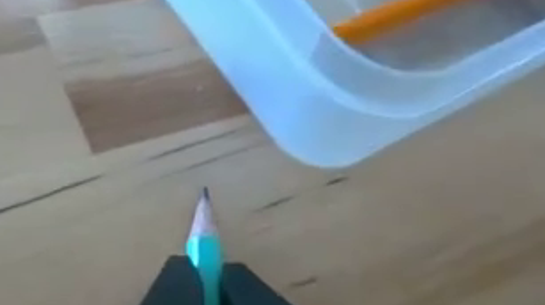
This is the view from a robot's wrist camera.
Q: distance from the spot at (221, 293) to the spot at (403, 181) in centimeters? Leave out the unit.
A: 4.9
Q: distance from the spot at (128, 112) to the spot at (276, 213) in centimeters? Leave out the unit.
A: 3.7
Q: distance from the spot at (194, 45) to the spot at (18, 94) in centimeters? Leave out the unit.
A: 4.1
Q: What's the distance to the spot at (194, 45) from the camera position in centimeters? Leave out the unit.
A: 13.2
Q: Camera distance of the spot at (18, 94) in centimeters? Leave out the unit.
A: 11.7
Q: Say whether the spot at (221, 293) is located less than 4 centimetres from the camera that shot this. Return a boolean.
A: false
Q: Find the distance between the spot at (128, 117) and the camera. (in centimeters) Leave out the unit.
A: 11.8
